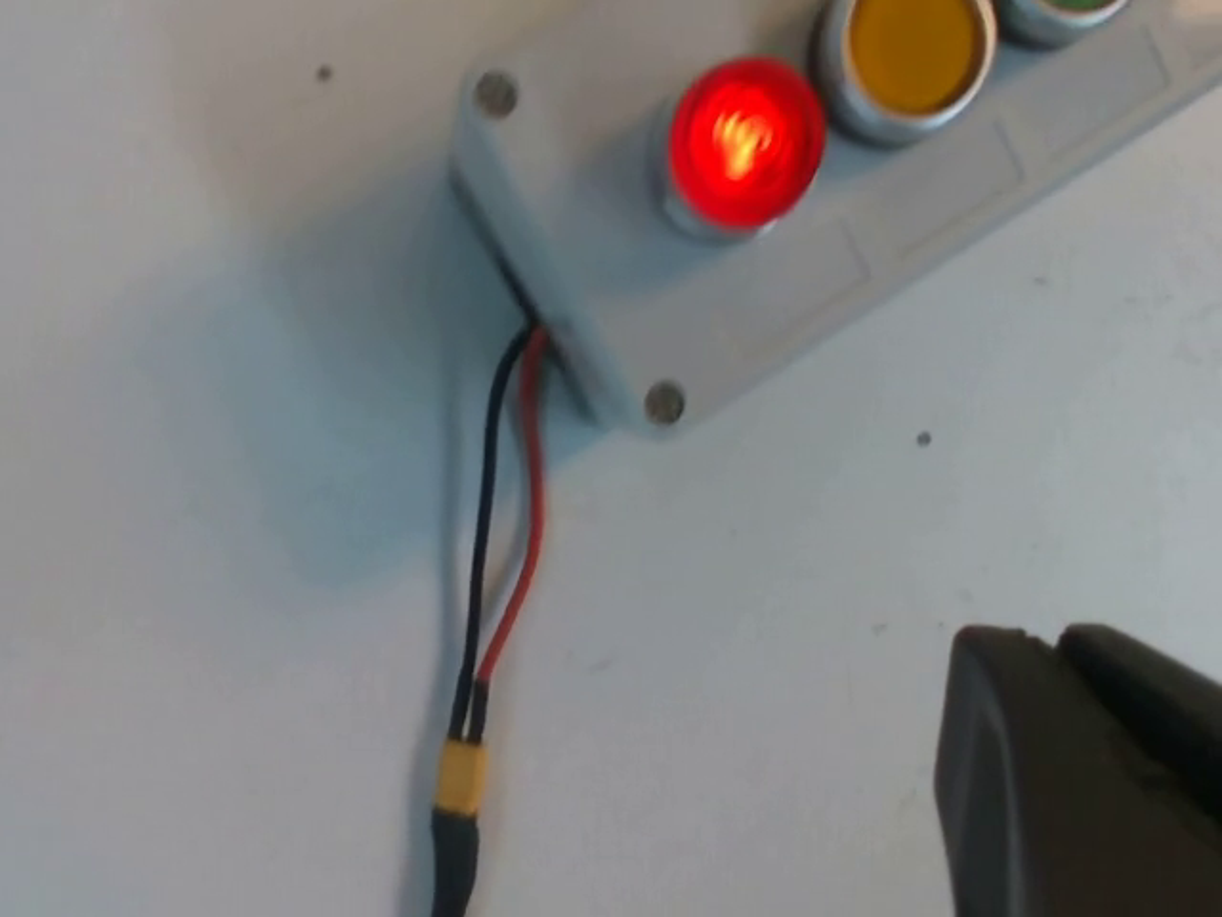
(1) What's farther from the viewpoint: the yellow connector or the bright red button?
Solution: the yellow connector
